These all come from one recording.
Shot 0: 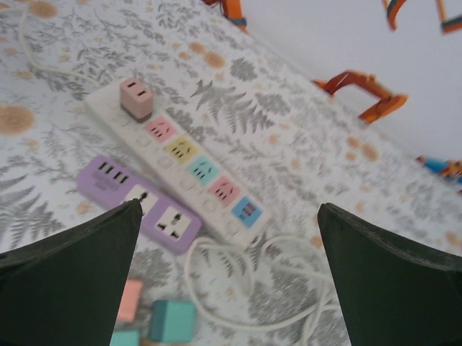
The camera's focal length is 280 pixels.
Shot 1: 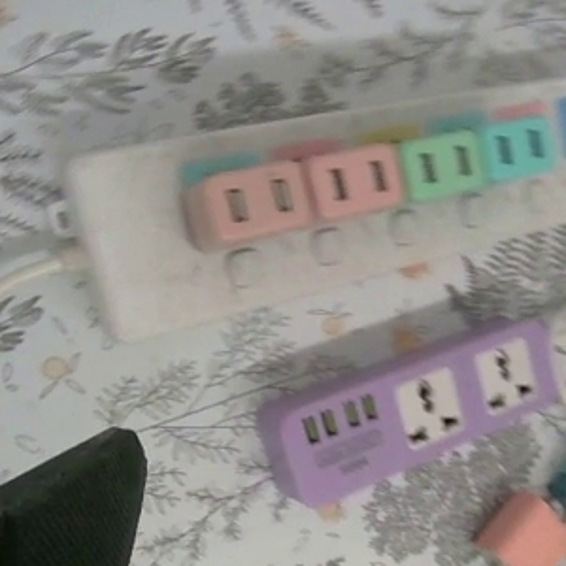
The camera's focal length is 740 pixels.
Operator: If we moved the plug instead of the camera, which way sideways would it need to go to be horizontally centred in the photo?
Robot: Left.
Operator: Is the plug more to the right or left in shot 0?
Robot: Left.
